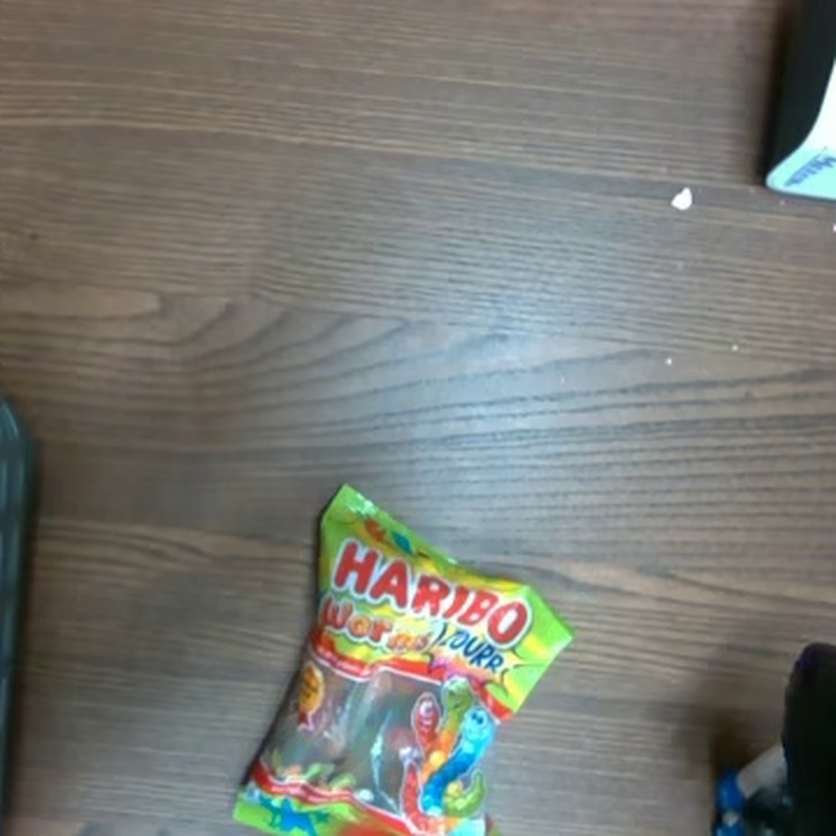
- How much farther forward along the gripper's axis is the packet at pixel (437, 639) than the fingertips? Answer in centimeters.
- About 21.8 centimeters along the axis.
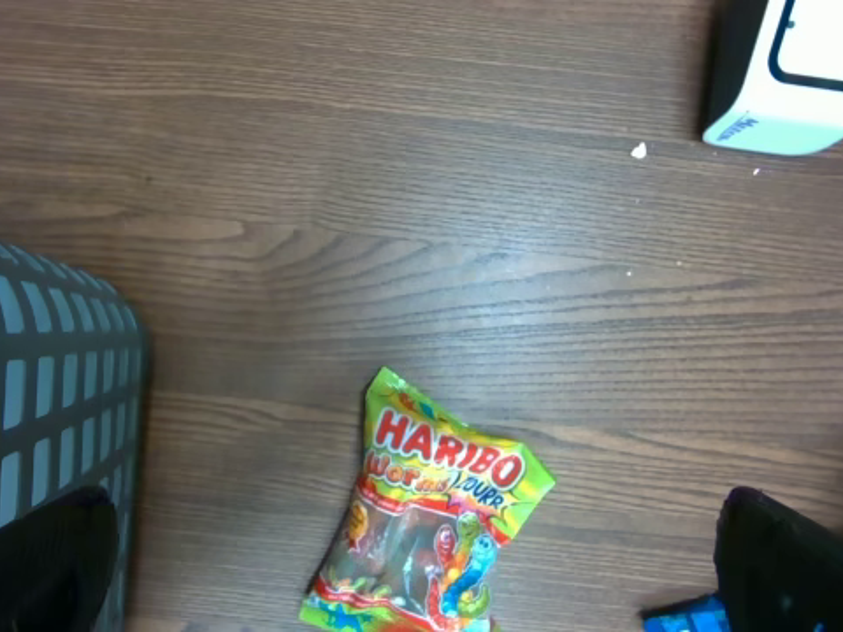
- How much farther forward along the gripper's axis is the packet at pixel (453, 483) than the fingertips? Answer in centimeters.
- About 21.8 centimeters along the axis.
